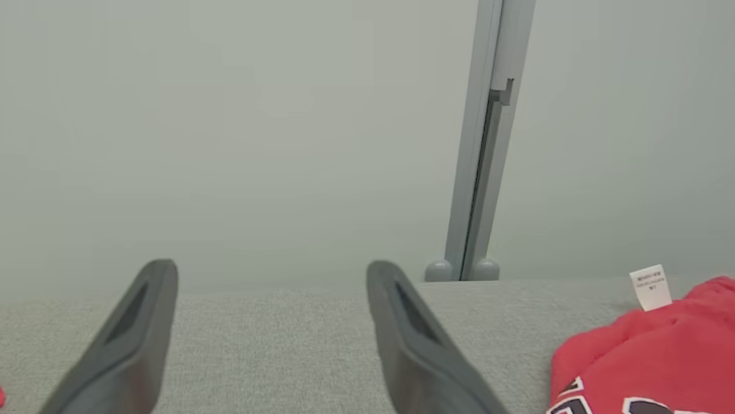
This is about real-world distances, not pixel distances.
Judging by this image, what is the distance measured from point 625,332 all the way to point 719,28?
1.777 ft

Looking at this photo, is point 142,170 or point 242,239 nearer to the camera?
point 142,170

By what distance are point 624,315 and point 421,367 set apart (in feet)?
1.179

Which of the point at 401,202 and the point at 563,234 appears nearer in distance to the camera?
the point at 401,202

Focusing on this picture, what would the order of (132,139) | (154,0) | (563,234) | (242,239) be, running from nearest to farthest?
(154,0) < (132,139) < (242,239) < (563,234)

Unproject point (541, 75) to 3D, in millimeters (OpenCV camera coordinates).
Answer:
(219, -166, 690)

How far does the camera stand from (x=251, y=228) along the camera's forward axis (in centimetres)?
68.9

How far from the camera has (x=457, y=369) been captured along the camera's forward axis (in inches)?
3.11

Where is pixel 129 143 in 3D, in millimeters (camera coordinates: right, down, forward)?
(-308, -83, 616)

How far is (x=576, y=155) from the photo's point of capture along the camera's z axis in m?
0.739

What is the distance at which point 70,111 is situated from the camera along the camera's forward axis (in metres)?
0.588

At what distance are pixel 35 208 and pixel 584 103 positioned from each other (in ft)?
2.469

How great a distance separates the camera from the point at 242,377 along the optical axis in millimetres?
307

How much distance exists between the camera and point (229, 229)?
0.683m

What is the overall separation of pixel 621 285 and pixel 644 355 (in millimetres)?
170

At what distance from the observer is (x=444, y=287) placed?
0.455 m

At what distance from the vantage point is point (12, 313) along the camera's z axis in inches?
14.87

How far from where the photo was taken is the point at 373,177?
27.44 inches

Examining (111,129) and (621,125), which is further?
(621,125)

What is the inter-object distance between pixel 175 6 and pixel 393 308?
594mm

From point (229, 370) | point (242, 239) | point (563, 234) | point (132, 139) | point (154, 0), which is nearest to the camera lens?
point (229, 370)

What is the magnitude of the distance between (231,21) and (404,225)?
357 mm

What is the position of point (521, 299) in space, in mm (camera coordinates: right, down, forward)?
(128, 79, 438)
